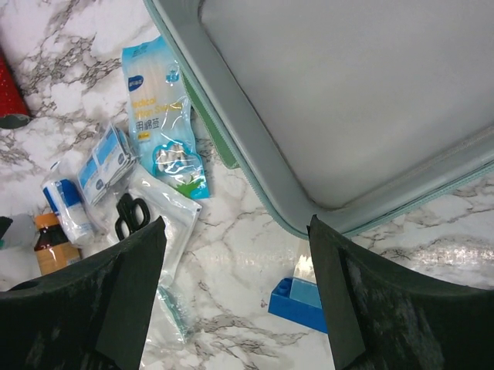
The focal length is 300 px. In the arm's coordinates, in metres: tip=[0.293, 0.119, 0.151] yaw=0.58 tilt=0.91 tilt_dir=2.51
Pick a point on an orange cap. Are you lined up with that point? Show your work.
Orange cap: pixel (47, 220)
Where the gripper would land if lowered straight down: (272, 213)
Error right in the picture ≈ -0.306 m
Error up in the picture ≈ -0.028 m
Picture right, in the arm's axes = (cos(yaw), sin(yaw)) = (cos(0.58), sin(0.58)) = (0.836, 0.548)
Picture up, in the arm's axes = (-sin(yaw), cos(yaw)) = (-0.548, 0.836)
Move = error right * picture right + error up * picture up = -0.306 * (0.836, 0.548) + (-0.028) * (-0.548, 0.836) = (-0.240, -0.191) m
New position = tip + move = (0.293, 0.119) + (-0.240, -0.191) = (0.053, -0.072) m
Distance to move = sqrt((-0.240)^2 + (-0.191)^2) = 0.307 m
Lined up (within 0.02 m)? 0.307 >= 0.02, so no
